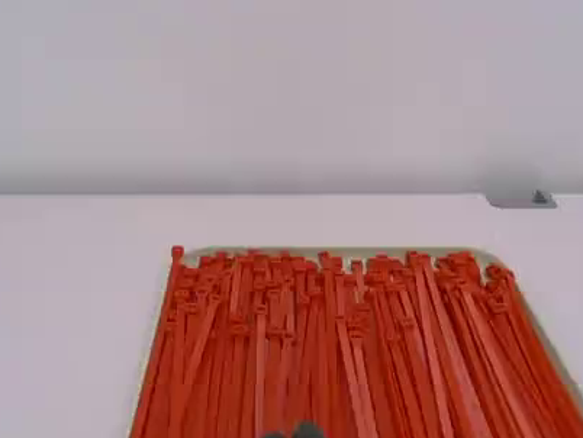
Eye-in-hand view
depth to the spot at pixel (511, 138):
22.8 in.
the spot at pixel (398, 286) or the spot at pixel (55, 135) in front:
The spot at pixel (398, 286).
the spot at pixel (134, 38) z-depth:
20.3 in.
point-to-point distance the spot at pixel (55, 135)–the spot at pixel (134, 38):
5.0 in.
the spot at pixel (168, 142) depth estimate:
22.2 in.
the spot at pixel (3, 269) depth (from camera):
17.6 in.
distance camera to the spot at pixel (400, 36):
20.7 in.
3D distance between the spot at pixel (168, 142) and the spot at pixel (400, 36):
9.5 in.
